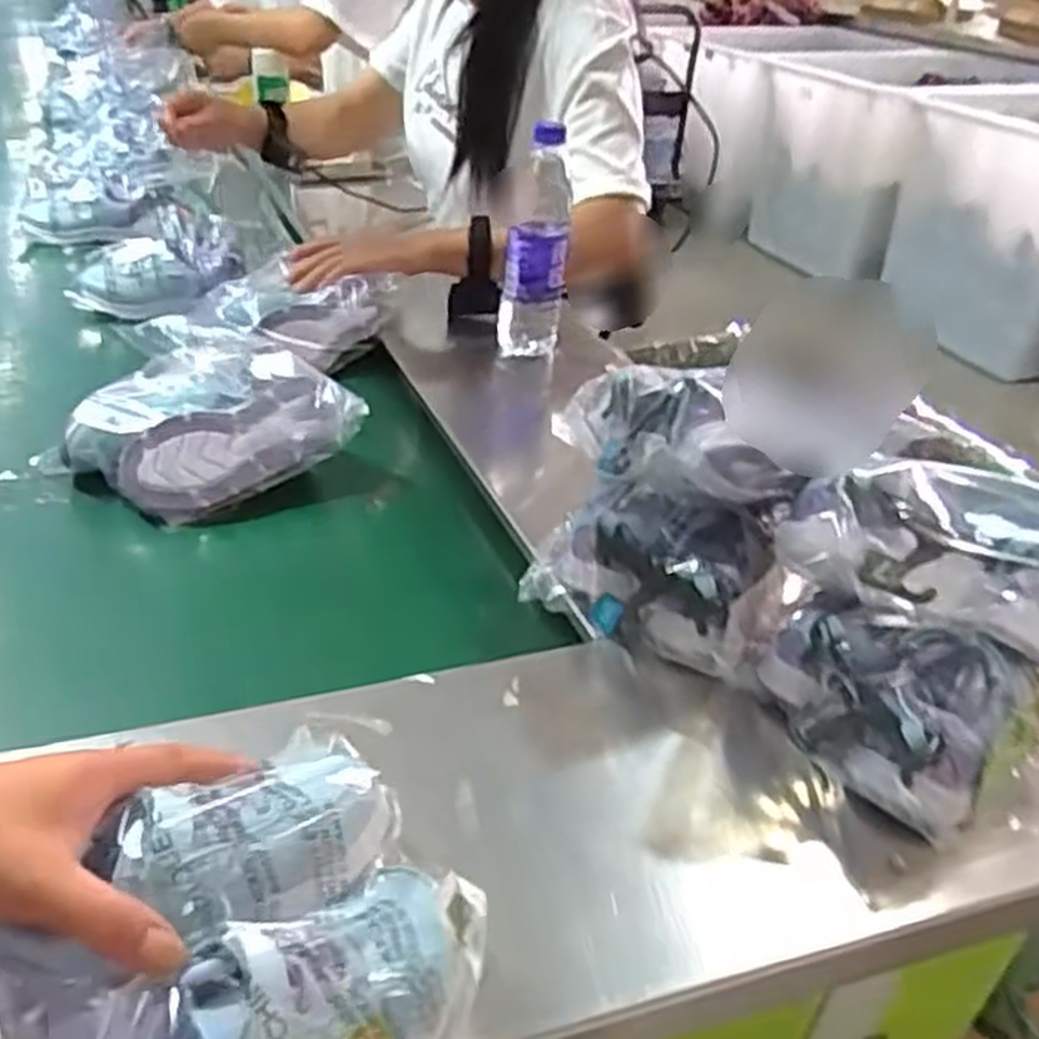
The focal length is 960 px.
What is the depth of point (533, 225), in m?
0.99
